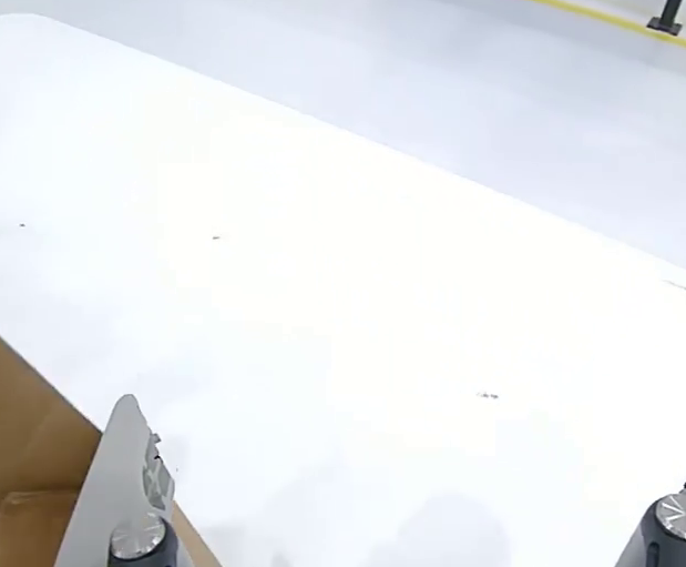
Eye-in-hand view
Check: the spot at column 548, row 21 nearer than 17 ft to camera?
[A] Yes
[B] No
A
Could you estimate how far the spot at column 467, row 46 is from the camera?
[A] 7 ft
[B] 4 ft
A
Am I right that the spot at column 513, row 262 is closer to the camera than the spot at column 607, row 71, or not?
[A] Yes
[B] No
A
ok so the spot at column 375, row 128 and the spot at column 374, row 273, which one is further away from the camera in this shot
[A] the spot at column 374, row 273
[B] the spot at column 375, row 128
B
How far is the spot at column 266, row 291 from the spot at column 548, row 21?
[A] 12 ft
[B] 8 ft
B
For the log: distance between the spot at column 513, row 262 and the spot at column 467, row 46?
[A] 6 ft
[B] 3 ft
A
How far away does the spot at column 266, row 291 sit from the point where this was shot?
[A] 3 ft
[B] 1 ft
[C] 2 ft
B
